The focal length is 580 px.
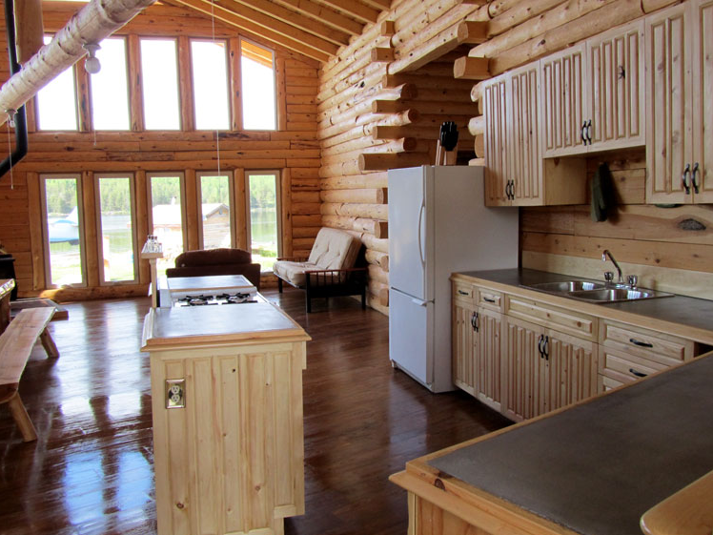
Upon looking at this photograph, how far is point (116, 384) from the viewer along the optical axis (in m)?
4.83

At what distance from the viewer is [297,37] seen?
8.65 m

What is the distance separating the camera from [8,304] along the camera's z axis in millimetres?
6076

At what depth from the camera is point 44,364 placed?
215 inches

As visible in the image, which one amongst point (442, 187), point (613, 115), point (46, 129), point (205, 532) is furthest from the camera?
point (46, 129)

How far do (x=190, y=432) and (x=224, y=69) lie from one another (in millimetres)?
8539

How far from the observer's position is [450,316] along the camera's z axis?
173 inches

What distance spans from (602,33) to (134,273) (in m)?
8.26

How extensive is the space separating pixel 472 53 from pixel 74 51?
315cm

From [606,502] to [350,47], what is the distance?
803 cm

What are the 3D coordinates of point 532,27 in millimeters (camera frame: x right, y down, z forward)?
(1235, -1687, 4079)

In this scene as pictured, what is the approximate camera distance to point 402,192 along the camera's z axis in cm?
463

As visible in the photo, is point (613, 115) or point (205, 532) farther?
point (613, 115)

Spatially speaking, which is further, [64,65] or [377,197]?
[377,197]

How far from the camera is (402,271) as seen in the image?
15.6 feet

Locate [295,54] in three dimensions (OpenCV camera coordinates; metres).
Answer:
(-1.05, -3.64, 10.01)

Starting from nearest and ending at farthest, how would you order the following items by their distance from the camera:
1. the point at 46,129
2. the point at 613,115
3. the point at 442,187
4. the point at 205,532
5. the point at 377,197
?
the point at 205,532 → the point at 613,115 → the point at 442,187 → the point at 377,197 → the point at 46,129

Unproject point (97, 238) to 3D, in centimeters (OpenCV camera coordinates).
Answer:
(-414, -46, 940)

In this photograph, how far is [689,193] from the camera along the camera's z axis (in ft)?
8.79

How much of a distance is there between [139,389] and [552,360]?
319 centimetres

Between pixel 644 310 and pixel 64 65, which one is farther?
pixel 64 65

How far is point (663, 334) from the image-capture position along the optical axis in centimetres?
258

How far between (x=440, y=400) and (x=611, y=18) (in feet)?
8.95
